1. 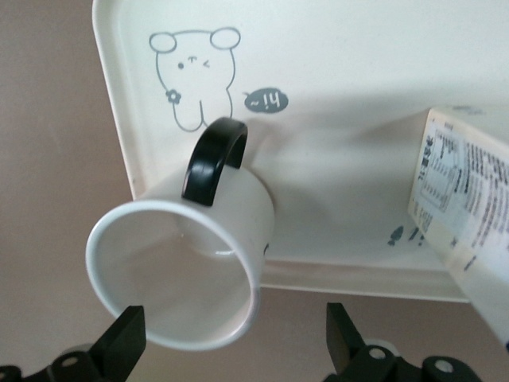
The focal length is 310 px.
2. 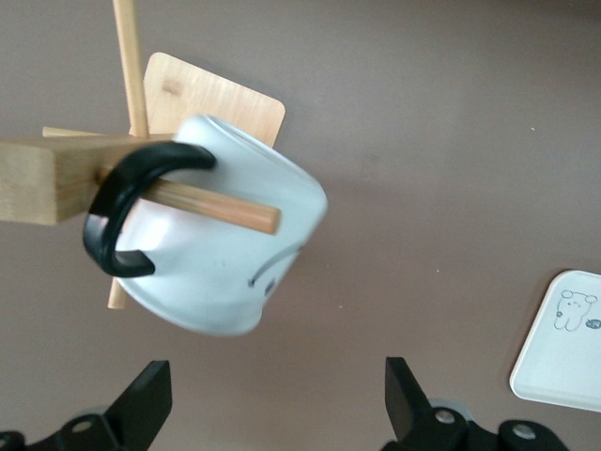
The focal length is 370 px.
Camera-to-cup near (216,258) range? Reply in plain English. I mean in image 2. Estimated at 16.0 centimetres.
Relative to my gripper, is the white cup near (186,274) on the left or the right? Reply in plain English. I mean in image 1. Confirmed: left.
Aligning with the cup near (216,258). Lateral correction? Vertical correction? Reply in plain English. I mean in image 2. Roughly 2.8 centimetres to the left and 5.0 centimetres up.
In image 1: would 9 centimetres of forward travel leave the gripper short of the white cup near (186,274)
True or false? false
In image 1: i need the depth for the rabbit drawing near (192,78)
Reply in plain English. It's 20.0 centimetres away.
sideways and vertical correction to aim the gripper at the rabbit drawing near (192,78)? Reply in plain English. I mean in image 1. Adjust 3.1 centimetres to the left and 13.4 centimetres up.
